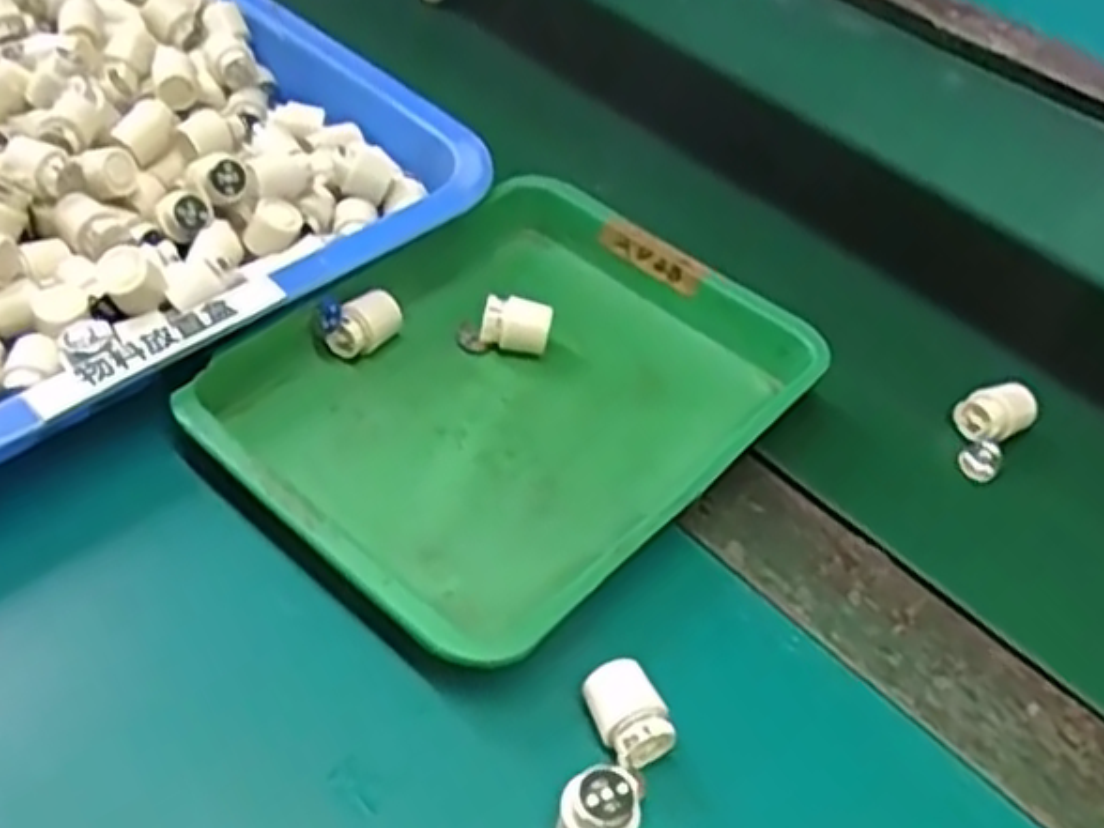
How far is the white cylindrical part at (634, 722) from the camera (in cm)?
34.0
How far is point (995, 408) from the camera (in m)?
0.456
